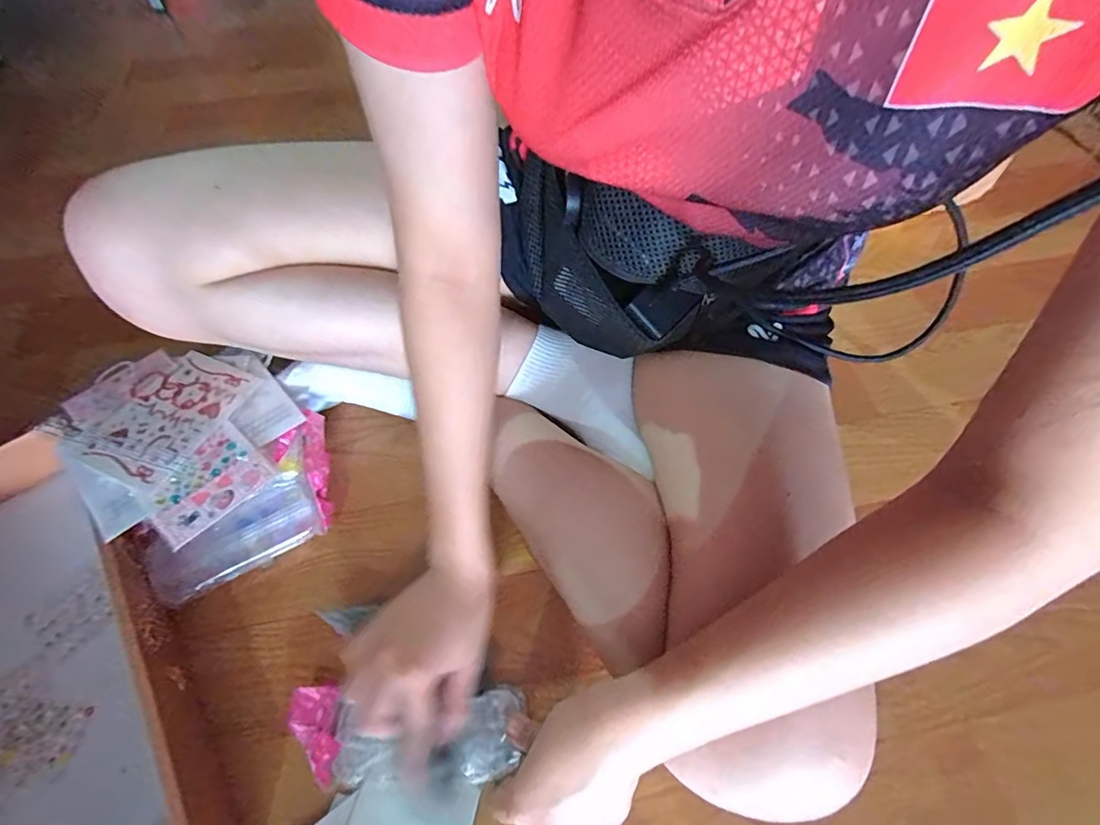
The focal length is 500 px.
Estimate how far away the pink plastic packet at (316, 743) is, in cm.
34.9
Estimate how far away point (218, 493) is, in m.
0.373
